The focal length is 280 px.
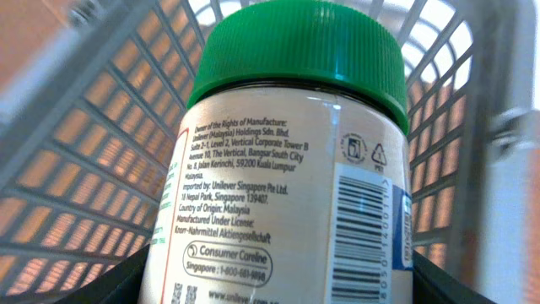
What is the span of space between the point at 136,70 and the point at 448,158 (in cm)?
25.9

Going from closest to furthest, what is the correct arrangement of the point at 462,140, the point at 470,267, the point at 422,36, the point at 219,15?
the point at 470,267
the point at 462,140
the point at 422,36
the point at 219,15

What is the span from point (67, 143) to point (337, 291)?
0.737 feet

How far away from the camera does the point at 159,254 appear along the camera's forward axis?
0.065m

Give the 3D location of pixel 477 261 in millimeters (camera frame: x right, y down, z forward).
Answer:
(96, 51, 127)

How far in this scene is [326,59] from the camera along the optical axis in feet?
0.225

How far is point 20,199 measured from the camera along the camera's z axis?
0.183 m

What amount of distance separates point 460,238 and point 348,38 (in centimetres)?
13.0

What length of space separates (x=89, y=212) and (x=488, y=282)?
0.286 meters

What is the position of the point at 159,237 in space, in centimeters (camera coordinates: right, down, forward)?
(-2.8, 2.1, 6.8)

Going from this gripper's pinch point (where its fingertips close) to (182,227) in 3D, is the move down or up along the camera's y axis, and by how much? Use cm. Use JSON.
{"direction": "up", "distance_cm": 1.6}

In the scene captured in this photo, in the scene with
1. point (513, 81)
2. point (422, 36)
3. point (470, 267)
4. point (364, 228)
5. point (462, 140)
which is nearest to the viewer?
point (364, 228)

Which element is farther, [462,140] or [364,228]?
[462,140]

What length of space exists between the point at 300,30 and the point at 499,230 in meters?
0.133

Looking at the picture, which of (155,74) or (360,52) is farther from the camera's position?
(155,74)

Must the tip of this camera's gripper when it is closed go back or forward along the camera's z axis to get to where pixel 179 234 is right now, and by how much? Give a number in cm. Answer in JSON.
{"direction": "back", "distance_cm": 3.2}

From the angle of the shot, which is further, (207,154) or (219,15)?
(219,15)

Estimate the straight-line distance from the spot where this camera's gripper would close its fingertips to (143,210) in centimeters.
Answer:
26.7

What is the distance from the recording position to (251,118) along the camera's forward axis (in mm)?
65

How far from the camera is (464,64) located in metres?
0.209

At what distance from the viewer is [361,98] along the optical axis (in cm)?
7.1

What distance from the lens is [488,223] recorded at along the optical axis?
130 millimetres

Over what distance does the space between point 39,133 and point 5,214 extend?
0.056 meters

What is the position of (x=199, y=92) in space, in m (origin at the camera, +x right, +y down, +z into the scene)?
(-0.021, -0.017, 0.079)

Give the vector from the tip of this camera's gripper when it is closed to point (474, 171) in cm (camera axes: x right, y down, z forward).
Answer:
(11.4, -2.3, 5.7)

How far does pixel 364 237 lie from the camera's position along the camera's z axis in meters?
0.061

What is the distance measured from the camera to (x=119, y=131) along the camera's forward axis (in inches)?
9.66
